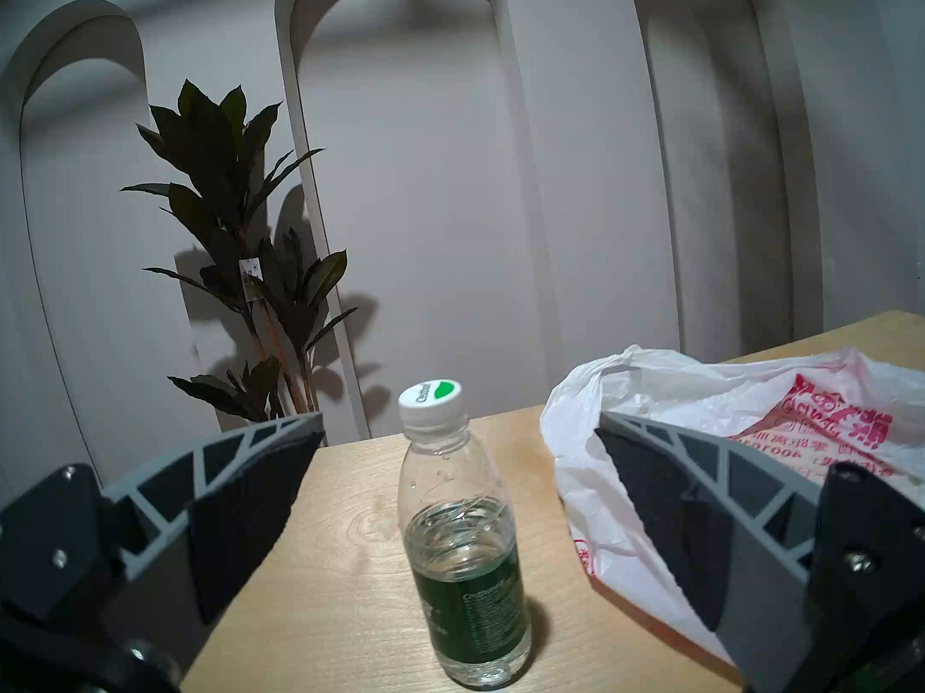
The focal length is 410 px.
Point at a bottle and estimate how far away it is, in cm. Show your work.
Pixel: (466, 550)
Endpoints: (405, 551), (515, 519)
Apparent span = √((515 − 405)² + (551 − 519)²) = 115 px
Real span ≈ 5.7 cm
Distance = focal length × real span / apparent span = 410 × 5.7 / 115 = 20.3 cm
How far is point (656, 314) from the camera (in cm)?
158.4
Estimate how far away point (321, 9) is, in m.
1.441
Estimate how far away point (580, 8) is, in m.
1.380
